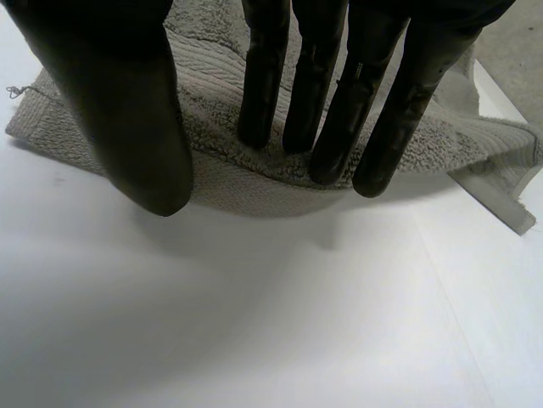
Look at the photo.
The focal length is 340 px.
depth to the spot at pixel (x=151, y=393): 8.8 centimeters
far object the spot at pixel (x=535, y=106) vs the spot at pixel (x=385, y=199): The spot at pixel (x=535, y=106)
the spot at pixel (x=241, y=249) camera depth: 12.7 centimeters
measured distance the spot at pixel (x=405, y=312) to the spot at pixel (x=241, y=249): 8.3 centimeters
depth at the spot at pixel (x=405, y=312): 15.1 centimeters
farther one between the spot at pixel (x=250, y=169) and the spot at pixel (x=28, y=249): The spot at pixel (x=250, y=169)
